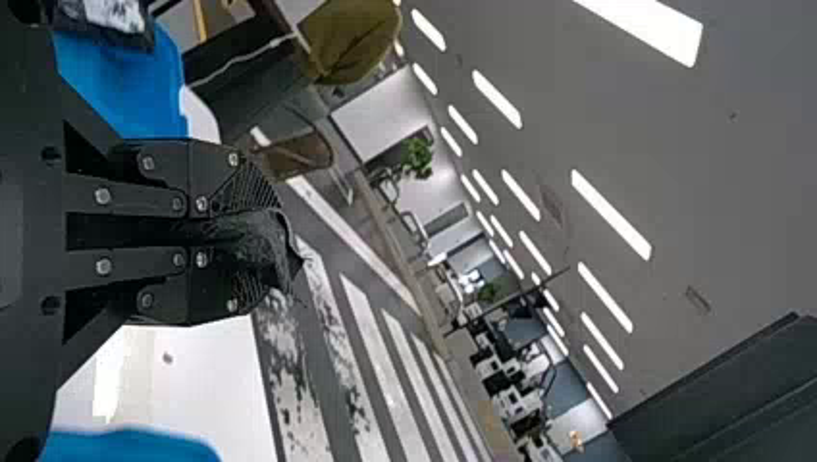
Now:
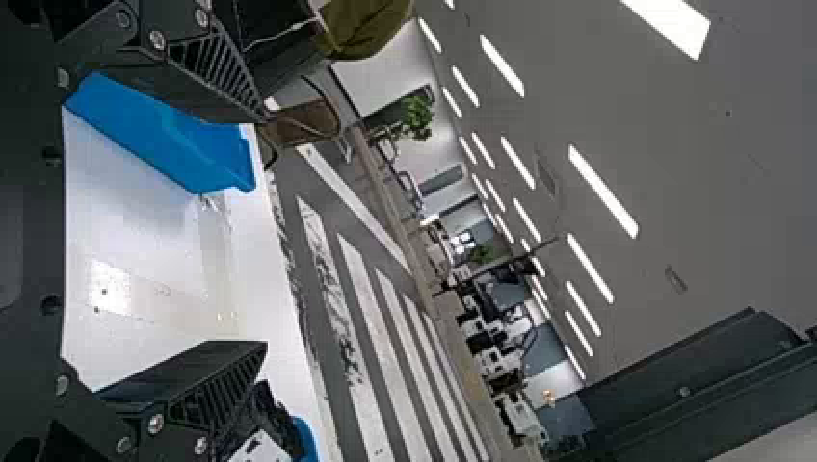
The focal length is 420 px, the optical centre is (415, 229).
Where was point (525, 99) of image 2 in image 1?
[522, 129]
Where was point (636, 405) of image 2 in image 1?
[678, 433]
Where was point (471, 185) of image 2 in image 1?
[476, 223]
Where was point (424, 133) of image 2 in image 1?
[425, 172]
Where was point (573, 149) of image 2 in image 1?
[576, 174]
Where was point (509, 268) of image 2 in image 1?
[520, 302]
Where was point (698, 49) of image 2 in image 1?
[693, 56]
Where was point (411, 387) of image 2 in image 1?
[425, 434]
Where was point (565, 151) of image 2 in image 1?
[568, 177]
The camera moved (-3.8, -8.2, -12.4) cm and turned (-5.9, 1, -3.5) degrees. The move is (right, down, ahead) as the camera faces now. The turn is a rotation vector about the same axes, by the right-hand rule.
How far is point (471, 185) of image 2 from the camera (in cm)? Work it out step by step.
Same point in image 1: (476, 223)
Lens distortion: small
Corrected for the turn = (476, 223) rotated by (5.9, -1, 3.5) degrees = (470, 183)
Shift in y = 183 - 185 = -2 px, too small to triangulate
Depth by eye ~ 835.4 cm
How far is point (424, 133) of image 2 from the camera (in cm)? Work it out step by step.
Same point in image 1: (425, 172)
Lens distortion: small
Corrected for the turn = (425, 172) rotated by (5.9, -1, 3.5) degrees = (423, 128)
Shift in y = 128 - 133 = -5 px, too small to triangulate
Depth by eye ~ 786.3 cm
